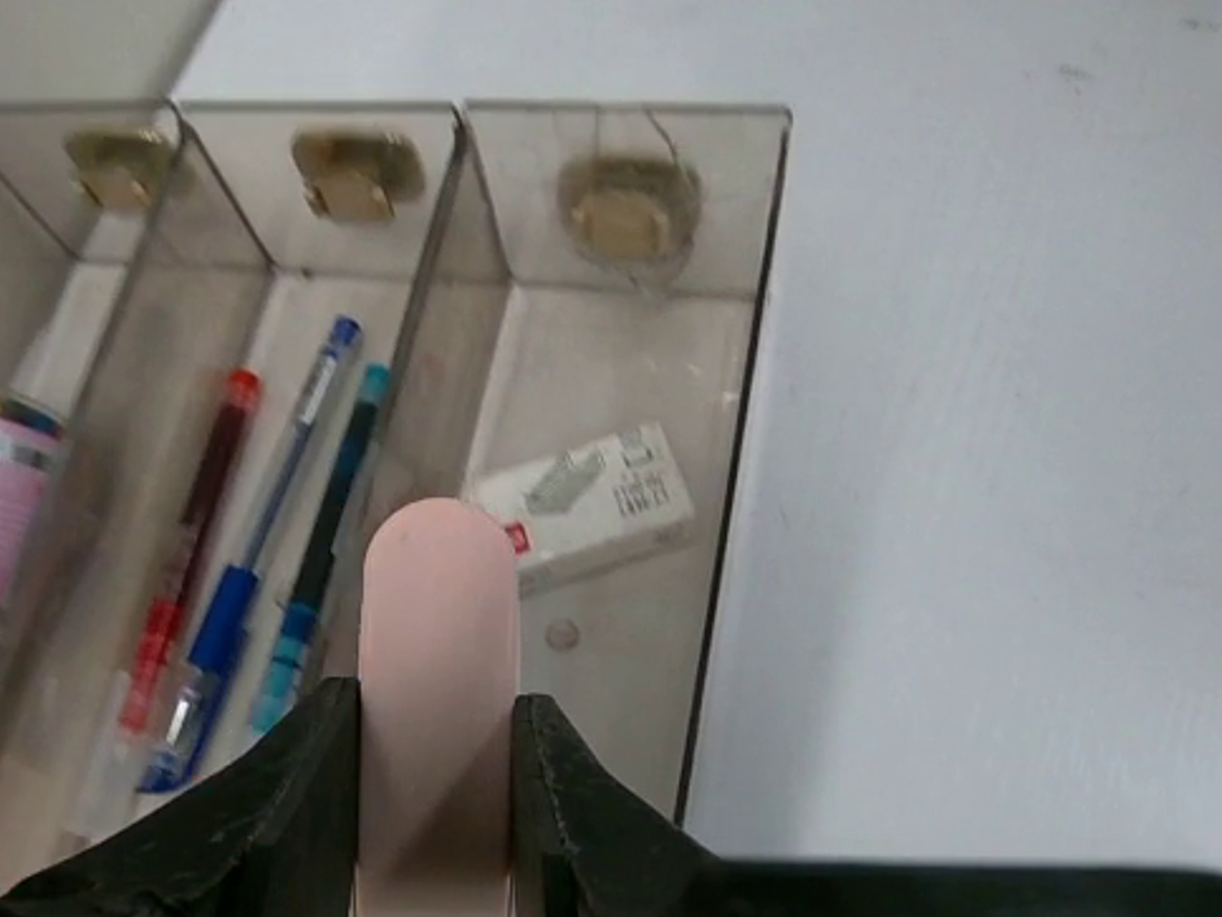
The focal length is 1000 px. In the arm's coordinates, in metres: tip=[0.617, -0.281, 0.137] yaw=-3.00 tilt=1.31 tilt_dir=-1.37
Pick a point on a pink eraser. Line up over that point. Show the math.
Pink eraser: at (438, 658)
Going straight down, the gripper lands at: (434, 713)
Offset right in the image ≈ 0.005 m
Offset up in the image ≈ 0.003 m
Image right, in the arm's axes = (cos(yaw), sin(yaw)) = (cos(-3.00), sin(-3.00)) = (-0.990, -0.141)
Image up, in the arm's axes = (-sin(yaw), cos(yaw)) = (0.141, -0.990)
Move = offset right · image right + offset up · image up = 0.005 · (-0.990, -0.141) + 0.003 · (0.141, -0.990) = (-0.005, -0.004) m
Target = tip + move = (0.617, -0.281) + (-0.005, -0.004) = (0.612, -0.285) m
Distance to move = √((-0.005)² + (-0.004)²) = 0.006 m
Lined up to begin with (within 0.02 m)? 0.006 < 0.02, so yes
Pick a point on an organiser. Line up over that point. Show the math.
Organiser: at (741, 367)
Going straight down, the gripper lands at: (434, 713)
Offset right in the image ≈ 0.057 m
Offset up in the image ≈ 0.126 m
Image right, in the arm's axes = (cos(yaw), sin(yaw)) = (cos(-3.00), sin(-3.00)) = (-0.990, -0.141)
Image up, in the arm's axes = (-sin(yaw), cos(yaw)) = (0.141, -0.990)
Move = offset right · image right + offset up · image up = 0.057 · (-0.990, -0.141) + 0.126 · (0.141, -0.990) = (-0.039, -0.133) m
Target = tip + move = (0.617, -0.281) + (-0.039, -0.133) = (0.578, -0.414) m
Distance to move = √((-0.039)² + (-0.133)²) = 0.139 m
Lined up to begin with (within 0.02 m)? 0.139 ≥ 0.02, so no
